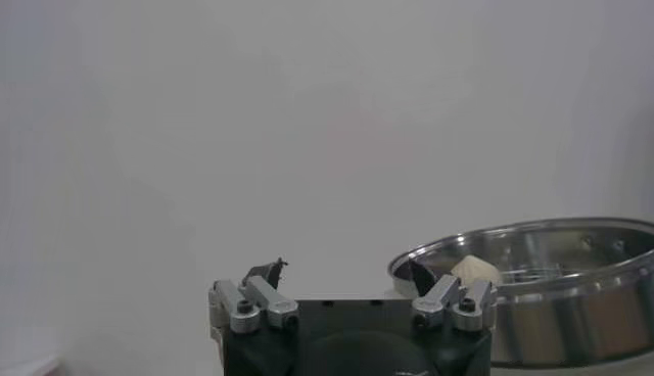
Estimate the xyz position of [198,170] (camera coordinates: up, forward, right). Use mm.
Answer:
(38, 664, -257)

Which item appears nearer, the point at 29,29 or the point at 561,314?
the point at 561,314

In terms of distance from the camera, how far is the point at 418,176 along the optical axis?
0.720m

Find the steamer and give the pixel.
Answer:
(531, 276)

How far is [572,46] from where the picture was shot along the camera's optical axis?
769mm

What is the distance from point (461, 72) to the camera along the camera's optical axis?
0.734m

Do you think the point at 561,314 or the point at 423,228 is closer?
the point at 561,314

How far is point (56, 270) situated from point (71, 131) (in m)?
0.265

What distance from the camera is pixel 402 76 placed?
0.718m

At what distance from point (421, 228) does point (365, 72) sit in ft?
1.156

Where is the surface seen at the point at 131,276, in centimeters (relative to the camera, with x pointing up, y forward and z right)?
(-16.9, 64.9, -38.4)

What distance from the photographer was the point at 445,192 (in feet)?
2.386

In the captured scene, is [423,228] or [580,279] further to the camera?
[423,228]

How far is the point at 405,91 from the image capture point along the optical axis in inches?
28.27

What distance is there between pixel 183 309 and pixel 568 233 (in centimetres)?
67.4

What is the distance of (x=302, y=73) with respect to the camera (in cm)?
69.1

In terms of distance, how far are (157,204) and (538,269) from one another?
664mm

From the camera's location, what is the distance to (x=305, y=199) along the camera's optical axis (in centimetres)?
69.1
